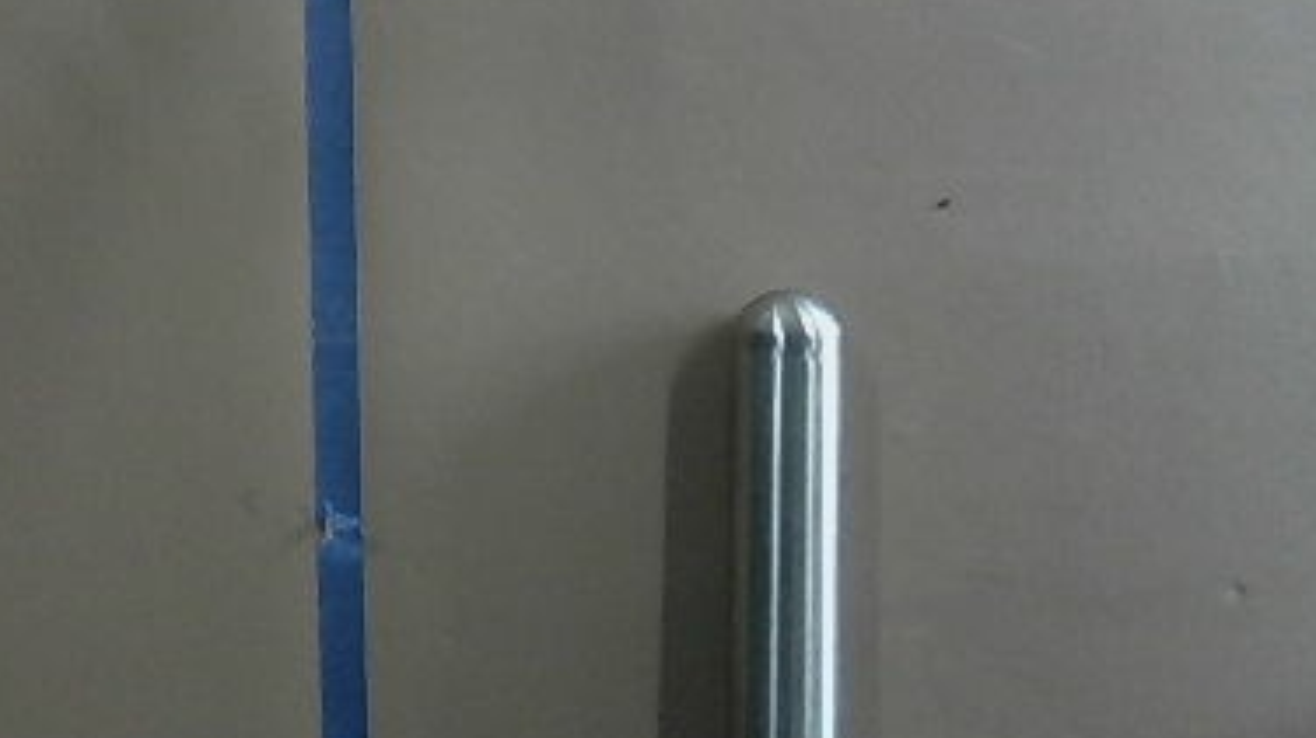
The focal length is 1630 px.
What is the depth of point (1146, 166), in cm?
37.2
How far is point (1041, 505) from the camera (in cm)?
37.0
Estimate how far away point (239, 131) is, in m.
0.34
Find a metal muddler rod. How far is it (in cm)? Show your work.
Pixel: (789, 334)
Endpoints: (740, 652), (838, 652)
Size in the image = 838 - 740 = 98 px
Physical size: about 2.1 cm
Depth = focal length * physical size / size in the image = 1630 * 2.1 / 98 = 34.9 cm
